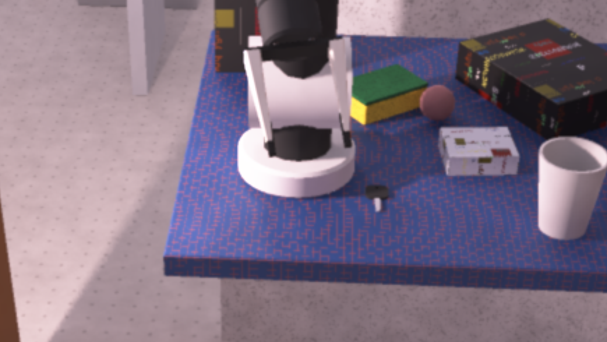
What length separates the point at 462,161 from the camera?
147.5 cm

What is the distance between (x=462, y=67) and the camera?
1682mm

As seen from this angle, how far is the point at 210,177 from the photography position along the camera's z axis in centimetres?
146.8

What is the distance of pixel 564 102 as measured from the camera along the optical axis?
5.026 ft

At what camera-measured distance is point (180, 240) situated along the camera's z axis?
1354 millimetres

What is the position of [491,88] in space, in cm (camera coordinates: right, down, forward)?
(25.2, -11.0, 163.7)

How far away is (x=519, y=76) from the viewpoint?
159.0cm

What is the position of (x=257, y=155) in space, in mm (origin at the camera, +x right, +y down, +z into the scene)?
(-55, -18, 1447)

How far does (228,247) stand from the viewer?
4.413 ft

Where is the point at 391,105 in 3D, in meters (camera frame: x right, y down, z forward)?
(0.115, -0.085, 1.596)

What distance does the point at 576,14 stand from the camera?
1983mm

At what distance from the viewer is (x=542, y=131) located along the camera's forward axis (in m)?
1.57
